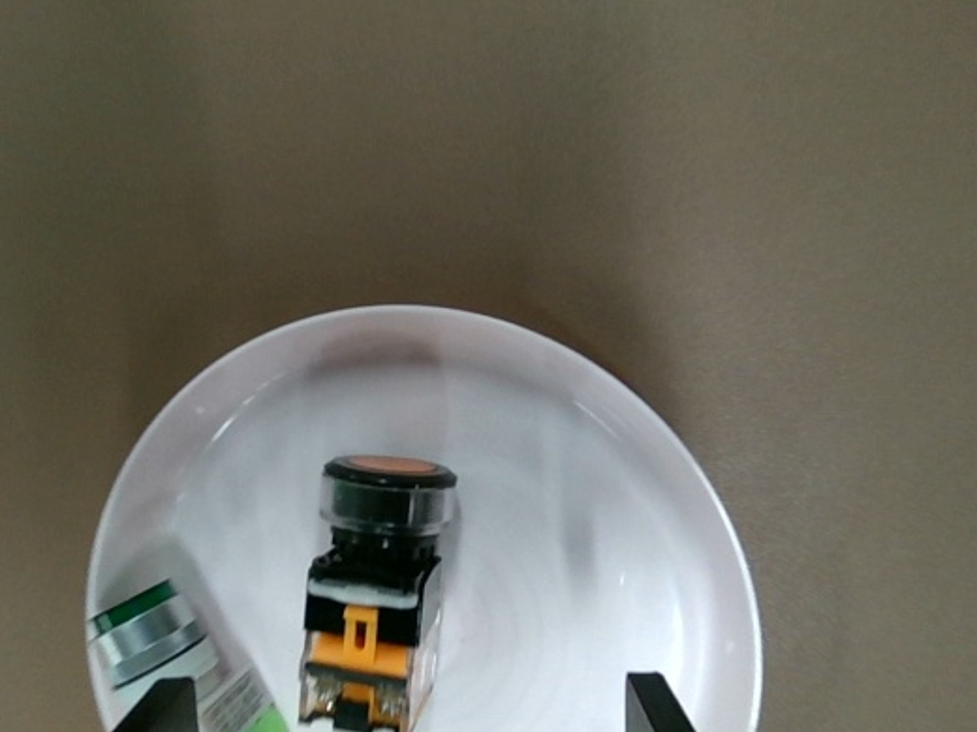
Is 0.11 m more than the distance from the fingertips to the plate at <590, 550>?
yes
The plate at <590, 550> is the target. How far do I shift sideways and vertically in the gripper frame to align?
0.047 m to the right; 0.022 m up
